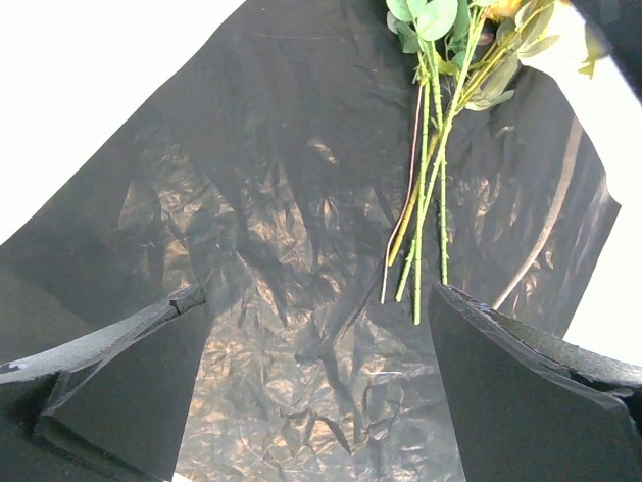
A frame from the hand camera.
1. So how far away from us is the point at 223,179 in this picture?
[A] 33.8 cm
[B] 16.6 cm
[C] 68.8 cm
[A]
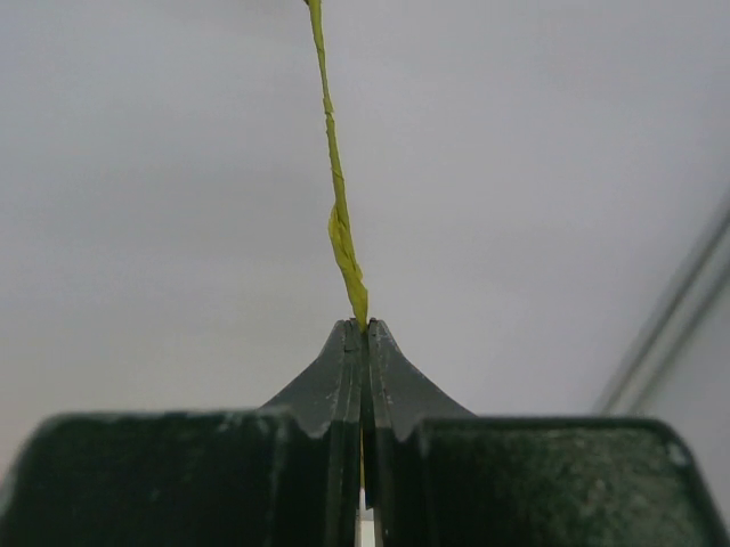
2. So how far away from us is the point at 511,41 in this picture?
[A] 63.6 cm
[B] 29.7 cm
[B]
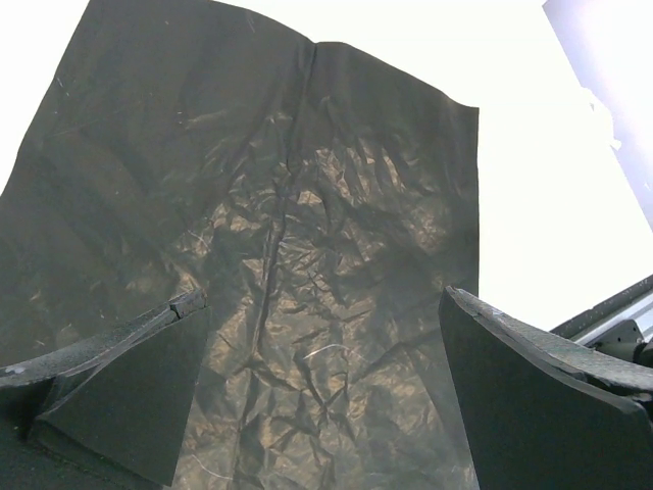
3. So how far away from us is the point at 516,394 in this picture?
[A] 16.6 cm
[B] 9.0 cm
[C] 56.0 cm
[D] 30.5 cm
[B]
